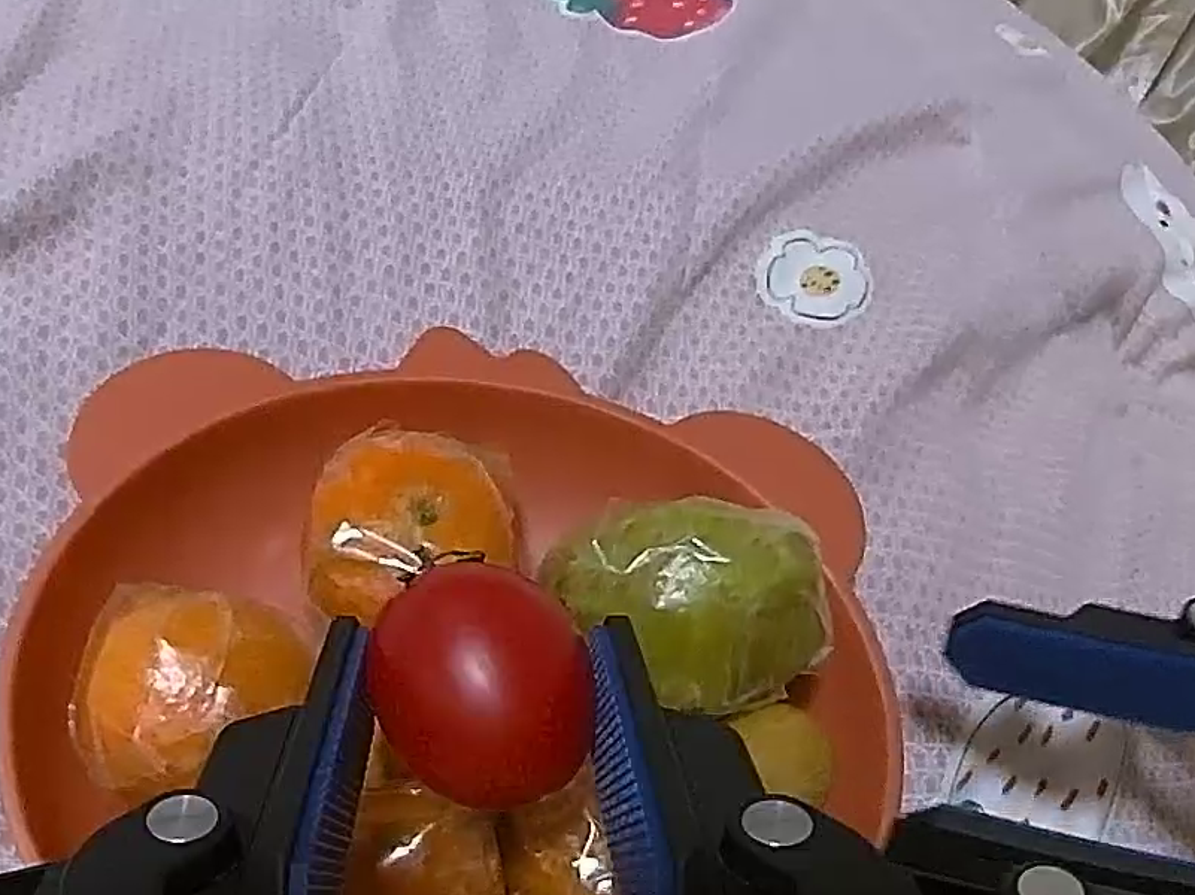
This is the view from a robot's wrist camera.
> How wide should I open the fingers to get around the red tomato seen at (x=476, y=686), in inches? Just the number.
1.1
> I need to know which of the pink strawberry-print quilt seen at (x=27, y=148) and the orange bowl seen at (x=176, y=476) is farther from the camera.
pink strawberry-print quilt
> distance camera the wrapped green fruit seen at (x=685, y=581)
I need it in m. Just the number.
0.146
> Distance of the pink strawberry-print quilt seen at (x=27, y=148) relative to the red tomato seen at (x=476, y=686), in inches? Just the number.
7.1
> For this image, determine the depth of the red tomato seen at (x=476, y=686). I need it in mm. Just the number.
104
